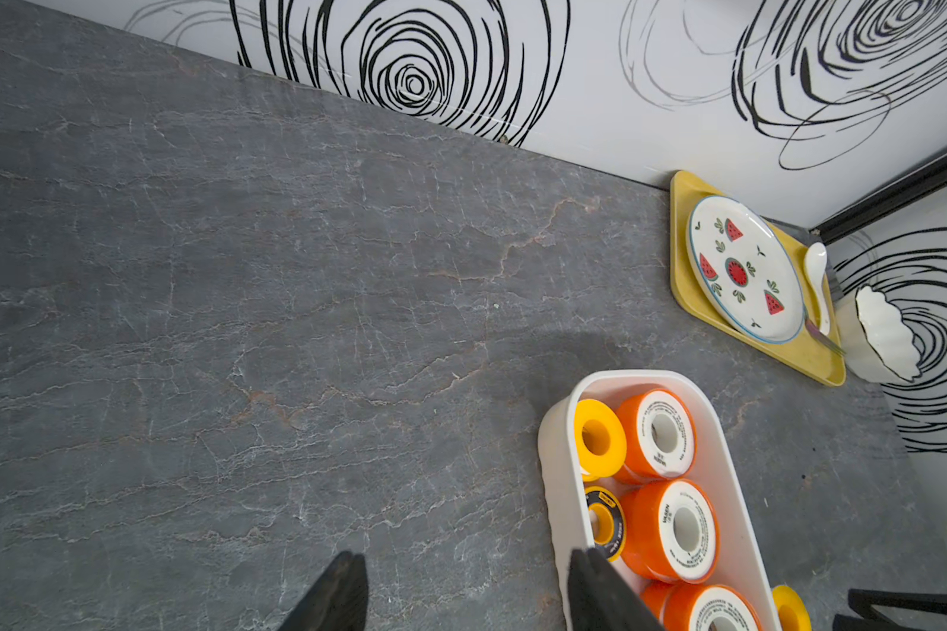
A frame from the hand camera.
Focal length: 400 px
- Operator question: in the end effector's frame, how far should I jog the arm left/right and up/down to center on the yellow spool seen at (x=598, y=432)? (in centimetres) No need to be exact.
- 11 cm right, 12 cm down
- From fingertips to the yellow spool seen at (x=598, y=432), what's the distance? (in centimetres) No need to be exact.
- around 26 cm
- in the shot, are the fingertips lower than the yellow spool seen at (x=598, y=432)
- yes
